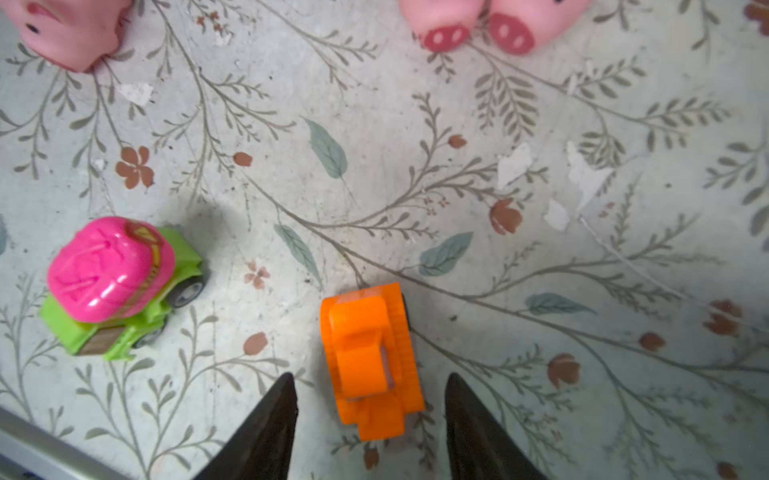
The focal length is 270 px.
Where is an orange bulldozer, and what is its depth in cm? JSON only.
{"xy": [368, 357], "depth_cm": 7.2}
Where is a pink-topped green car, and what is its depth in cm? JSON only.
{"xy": [112, 287], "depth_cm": 8.0}
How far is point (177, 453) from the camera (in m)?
0.111
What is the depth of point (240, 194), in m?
0.111
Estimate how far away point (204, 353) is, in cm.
11.1
